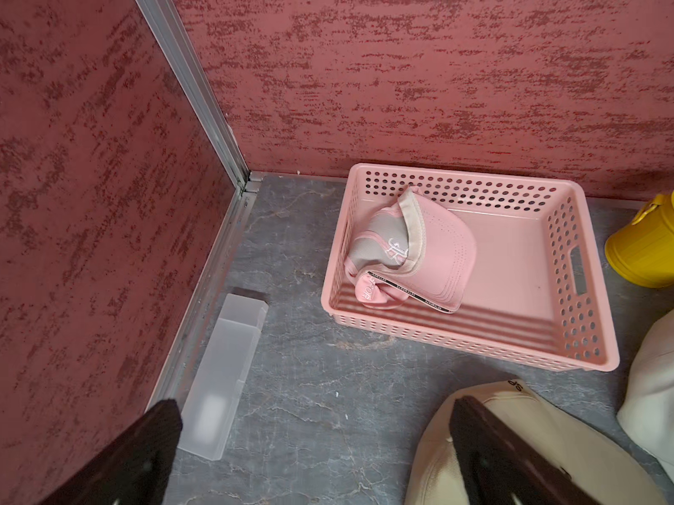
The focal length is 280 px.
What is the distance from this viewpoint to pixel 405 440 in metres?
0.382

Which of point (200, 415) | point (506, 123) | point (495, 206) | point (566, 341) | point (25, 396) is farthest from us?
point (495, 206)

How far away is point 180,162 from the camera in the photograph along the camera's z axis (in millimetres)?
469

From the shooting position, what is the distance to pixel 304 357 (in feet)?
1.429

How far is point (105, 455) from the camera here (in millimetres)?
65

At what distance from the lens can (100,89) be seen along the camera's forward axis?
32.2 centimetres

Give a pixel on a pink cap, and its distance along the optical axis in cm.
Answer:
(417,258), 47.3 cm

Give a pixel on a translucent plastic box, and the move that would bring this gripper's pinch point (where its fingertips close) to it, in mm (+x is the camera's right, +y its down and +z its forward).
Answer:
(221,375), offset (-161, 117, 306)

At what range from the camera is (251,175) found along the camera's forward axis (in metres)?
0.642

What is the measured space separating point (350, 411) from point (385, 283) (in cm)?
17.8

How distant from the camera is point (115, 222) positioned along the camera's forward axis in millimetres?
361

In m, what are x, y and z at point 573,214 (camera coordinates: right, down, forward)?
(0.334, -0.051, 0.432)

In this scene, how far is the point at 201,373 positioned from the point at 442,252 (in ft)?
1.349

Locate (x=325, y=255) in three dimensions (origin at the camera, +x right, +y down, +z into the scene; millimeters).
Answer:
(-23, 4, 513)

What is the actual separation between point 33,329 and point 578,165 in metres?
0.787

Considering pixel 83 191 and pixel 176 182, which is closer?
pixel 83 191

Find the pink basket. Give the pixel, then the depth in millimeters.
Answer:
(526, 271), 474 millimeters

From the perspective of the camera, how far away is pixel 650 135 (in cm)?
44.2

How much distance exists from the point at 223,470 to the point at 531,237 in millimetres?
574

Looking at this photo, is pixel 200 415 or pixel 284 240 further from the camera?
pixel 284 240
